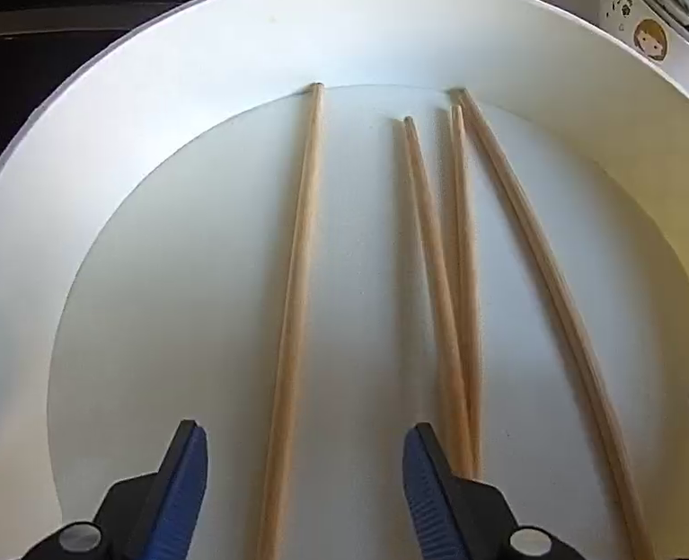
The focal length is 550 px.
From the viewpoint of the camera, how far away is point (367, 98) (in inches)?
9.08

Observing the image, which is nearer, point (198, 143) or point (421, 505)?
point (421, 505)

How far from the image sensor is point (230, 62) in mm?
197

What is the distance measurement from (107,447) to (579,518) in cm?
15.9

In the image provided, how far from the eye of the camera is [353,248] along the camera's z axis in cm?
19.8

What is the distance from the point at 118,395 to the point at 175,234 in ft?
0.204

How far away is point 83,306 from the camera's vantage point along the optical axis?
6.92 inches

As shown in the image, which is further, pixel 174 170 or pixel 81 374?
pixel 174 170

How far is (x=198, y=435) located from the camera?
112 millimetres

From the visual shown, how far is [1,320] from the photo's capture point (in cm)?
13.5

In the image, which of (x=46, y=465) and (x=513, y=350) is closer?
(x=46, y=465)

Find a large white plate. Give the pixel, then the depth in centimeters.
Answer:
(2, 271), 13.6 centimeters

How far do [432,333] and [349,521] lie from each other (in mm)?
69

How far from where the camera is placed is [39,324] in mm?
159

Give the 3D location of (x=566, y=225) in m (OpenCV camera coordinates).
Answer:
(0.093, -0.023, 0.217)

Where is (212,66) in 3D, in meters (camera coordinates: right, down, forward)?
(-0.049, -0.081, 0.194)

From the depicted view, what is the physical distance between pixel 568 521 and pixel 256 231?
0.493ft

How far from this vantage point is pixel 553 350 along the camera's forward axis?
191 mm
